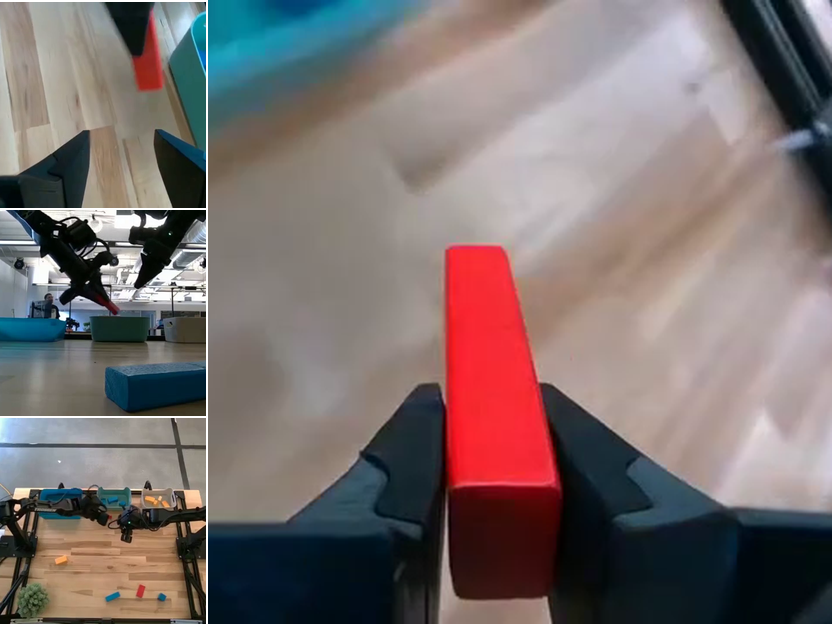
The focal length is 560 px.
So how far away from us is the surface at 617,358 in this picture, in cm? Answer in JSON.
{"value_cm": 29.4}

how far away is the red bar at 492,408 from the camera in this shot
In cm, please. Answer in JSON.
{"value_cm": 8.7}

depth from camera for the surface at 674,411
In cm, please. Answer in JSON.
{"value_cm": 31.3}

